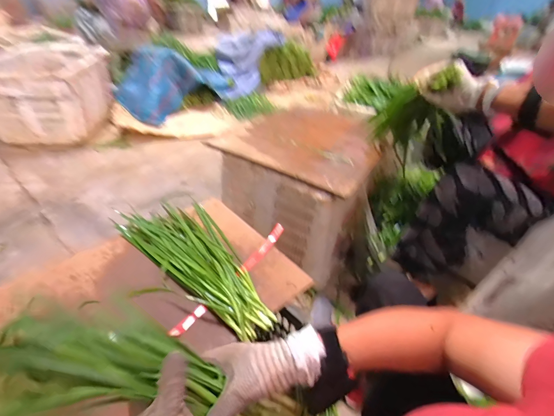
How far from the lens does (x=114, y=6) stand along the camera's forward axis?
2228 mm

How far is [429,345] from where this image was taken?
0.356 meters

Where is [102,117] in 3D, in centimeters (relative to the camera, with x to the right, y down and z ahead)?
(-111.9, -57.7, 188.5)

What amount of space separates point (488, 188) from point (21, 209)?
1571 mm

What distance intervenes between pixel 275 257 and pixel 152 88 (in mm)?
1597

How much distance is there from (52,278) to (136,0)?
241.3 centimetres

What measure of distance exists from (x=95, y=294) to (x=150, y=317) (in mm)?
123

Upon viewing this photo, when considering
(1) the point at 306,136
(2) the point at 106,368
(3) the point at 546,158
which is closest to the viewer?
(2) the point at 106,368

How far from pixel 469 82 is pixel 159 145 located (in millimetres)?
1513

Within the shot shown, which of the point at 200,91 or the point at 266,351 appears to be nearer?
the point at 266,351

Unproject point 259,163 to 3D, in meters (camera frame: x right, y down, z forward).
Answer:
(-0.050, -0.126, 0.841)

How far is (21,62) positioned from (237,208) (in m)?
1.733

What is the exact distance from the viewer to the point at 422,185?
40.93 inches

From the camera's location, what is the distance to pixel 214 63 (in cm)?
239.4

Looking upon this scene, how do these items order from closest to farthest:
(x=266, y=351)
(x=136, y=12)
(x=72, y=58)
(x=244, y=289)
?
(x=266, y=351) < (x=244, y=289) < (x=72, y=58) < (x=136, y=12)

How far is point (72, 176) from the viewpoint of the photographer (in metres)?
1.335

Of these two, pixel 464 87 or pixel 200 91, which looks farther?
pixel 200 91

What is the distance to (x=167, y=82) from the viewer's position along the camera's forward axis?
197.5cm

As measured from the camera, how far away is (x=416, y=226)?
0.722m

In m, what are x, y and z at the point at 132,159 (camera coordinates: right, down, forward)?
(-0.787, -0.265, 1.606)

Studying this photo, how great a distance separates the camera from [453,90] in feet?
1.952

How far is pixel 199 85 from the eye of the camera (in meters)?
2.057

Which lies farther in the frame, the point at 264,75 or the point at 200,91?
the point at 264,75
